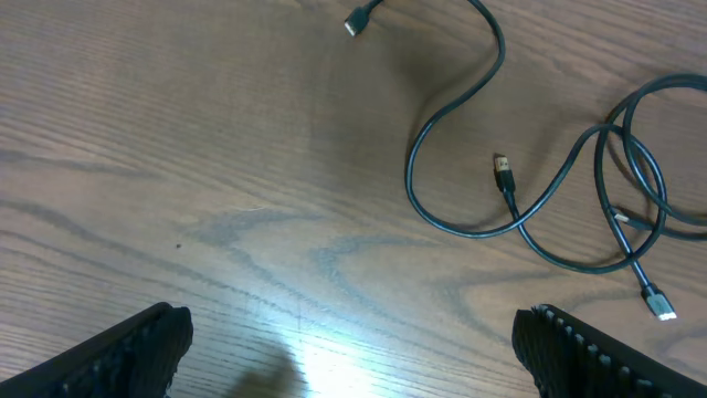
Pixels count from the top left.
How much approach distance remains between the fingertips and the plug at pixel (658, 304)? About 17.0 centimetres along the axis.
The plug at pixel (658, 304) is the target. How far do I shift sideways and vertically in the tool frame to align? It's 26.7 centimetres right and 14.8 centimetres down in the gripper's frame.
